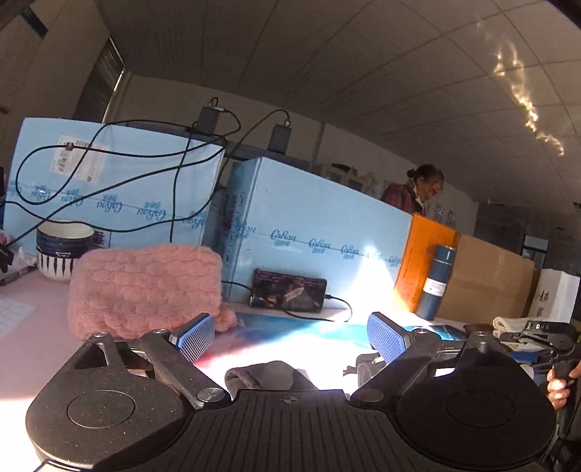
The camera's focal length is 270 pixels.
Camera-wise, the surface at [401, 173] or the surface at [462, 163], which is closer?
The surface at [462, 163].
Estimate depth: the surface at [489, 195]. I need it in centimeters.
About 444 cm.
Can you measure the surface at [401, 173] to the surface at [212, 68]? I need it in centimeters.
About 361 cm.
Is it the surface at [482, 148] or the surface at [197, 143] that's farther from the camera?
The surface at [482, 148].
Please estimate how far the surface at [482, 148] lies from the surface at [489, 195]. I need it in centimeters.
About 216 cm.
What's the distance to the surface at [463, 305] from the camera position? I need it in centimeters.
About 73 cm.
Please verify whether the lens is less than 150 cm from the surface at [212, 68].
No.
